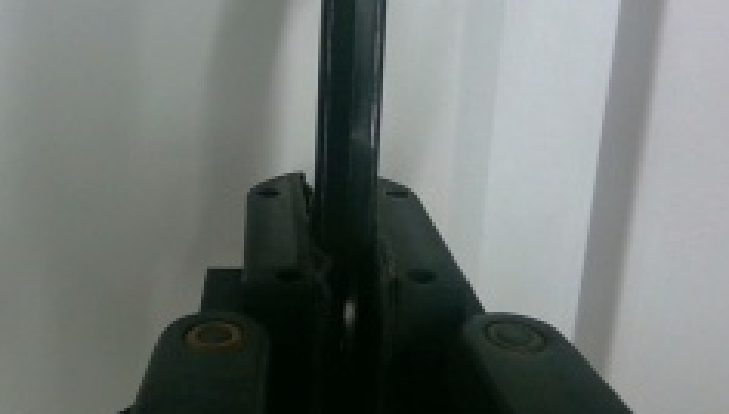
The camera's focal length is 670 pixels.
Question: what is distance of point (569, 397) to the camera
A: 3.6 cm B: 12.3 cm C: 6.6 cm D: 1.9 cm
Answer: C

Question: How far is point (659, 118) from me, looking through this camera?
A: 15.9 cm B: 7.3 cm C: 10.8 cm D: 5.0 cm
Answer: A

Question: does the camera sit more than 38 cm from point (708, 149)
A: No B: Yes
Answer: A

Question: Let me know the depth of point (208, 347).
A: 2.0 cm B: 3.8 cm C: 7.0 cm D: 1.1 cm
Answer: C

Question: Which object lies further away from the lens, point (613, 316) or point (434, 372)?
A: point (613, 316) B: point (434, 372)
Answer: A

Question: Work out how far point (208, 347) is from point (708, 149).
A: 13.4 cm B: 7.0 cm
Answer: A

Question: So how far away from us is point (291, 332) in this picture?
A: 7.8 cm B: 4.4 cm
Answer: A

